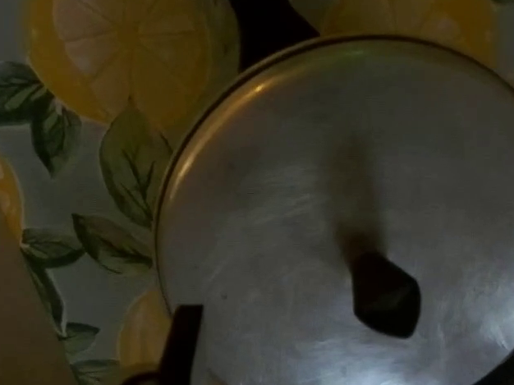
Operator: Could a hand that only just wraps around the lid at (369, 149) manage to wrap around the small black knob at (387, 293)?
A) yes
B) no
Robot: A)
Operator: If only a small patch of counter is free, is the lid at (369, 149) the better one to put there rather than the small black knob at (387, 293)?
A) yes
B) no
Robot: B)
